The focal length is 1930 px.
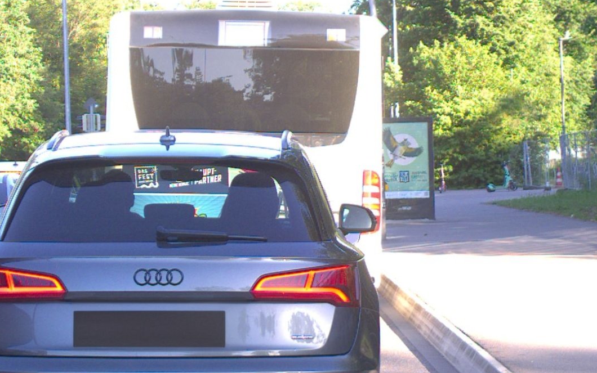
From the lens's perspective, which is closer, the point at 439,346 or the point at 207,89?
the point at 439,346

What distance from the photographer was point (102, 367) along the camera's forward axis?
7.63 m

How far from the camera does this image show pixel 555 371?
1221 centimetres

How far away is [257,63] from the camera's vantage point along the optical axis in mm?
17205

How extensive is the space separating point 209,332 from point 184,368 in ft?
0.57

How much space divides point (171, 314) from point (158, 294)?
0.32ft

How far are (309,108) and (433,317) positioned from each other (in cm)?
235

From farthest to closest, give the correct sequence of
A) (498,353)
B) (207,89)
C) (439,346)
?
(207,89) > (439,346) > (498,353)

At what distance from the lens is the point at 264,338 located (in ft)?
25.3

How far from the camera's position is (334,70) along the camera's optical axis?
1718 cm

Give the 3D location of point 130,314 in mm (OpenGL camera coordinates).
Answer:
(-668, -505, -7656)

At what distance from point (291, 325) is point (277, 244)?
340mm

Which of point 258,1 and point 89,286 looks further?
point 258,1

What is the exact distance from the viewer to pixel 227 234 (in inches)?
307

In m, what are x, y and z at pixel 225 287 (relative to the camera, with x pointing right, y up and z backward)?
(-0.29, -0.40, -7.65)

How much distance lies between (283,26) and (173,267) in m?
9.70

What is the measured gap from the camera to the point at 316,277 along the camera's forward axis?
7814mm

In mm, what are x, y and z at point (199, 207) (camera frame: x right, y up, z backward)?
(-397, -83, -7742)

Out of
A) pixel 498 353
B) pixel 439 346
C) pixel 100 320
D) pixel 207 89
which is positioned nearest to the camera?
pixel 100 320

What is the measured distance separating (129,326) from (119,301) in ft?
0.36

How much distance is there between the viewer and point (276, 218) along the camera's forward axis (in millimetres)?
7932

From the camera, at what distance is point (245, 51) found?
56.4ft

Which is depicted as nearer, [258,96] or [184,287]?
[184,287]
